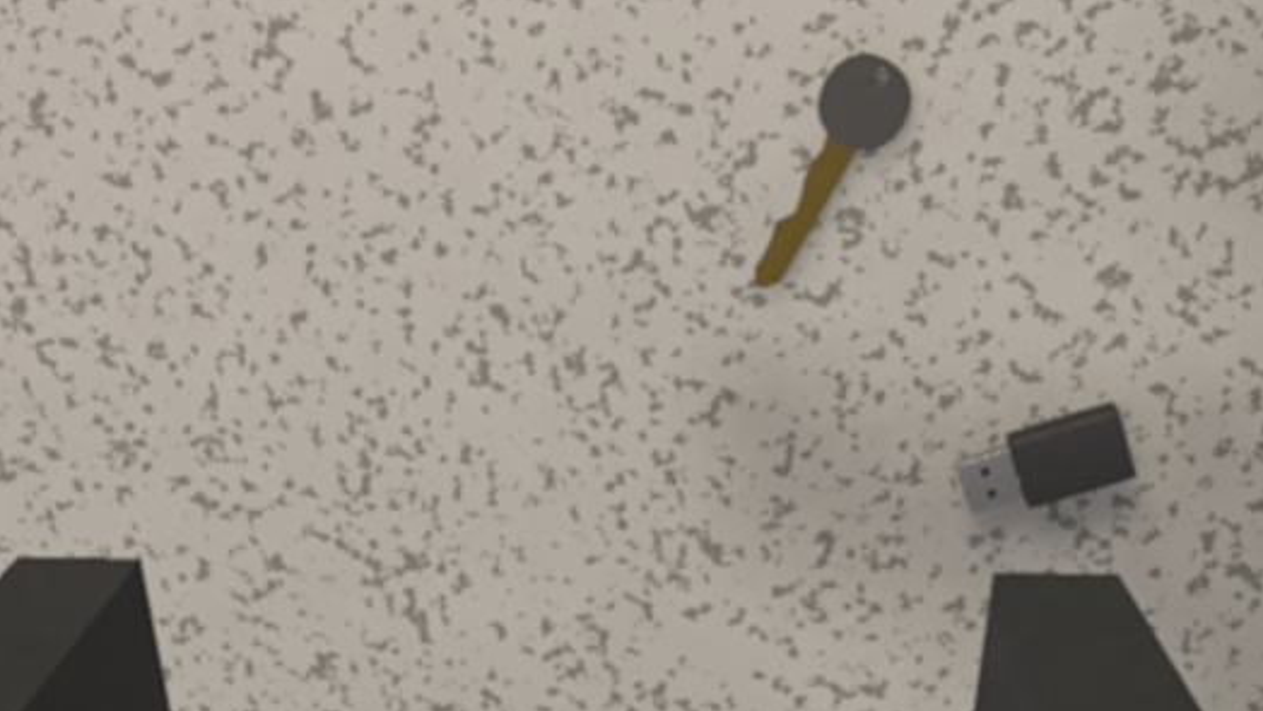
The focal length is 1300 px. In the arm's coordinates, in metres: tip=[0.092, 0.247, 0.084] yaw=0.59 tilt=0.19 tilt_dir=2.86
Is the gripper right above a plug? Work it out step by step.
Plug: at (1049, 461)
Going straight down, the gripper lands at: (729, 328)
Offset right in the image: about 0.071 m
Offset up in the image: about -0.026 m
Image right, in the arm's axes = (cos(yaw), sin(yaw)) = (cos(0.59), sin(0.59)) = (0.831, 0.556)
Image up, in the arm's axes = (-sin(yaw), cos(yaw)) = (-0.556, 0.831)
Move = offset right * image right + offset up * image up = 0.071 * (0.831, 0.556) + (-0.026) * (-0.556, 0.831) = (0.073, 0.018) m
New position = tip + move = (0.092, 0.247) + (0.073, 0.018) = (0.165, 0.265) m
Length of the move = sqrt(0.073^2 + 0.018^2) = 0.075 m
Lined up (within 0.02 m)? 0.075 >= 0.02, so no
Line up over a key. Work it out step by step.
Key: at (849, 133)
Going straight down, the gripper lands at: (729, 328)
Offset right in the image: about 0.024 m
Offset up in the image: about 0.042 m
Image right, in the arm's axes = (cos(yaw), sin(yaw)) = (cos(0.59), sin(0.59)) = (0.831, 0.556)
Image up, in the arm's axes = (-sin(yaw), cos(yaw)) = (-0.556, 0.831)
Move = offset right * image right + offset up * image up = 0.024 * (0.831, 0.556) + 0.042 * (-0.556, 0.831) = (-0.003, 0.048) m
New position = tip + move = (0.092, 0.247) + (-0.003, 0.048) = (0.089, 0.295) m
Length of the move = sqrt((-0.003)^2 + 0.048^2) = 0.048 m
Lined up to begin with (within 0.02 m)? 0.048 >= 0.02, so no
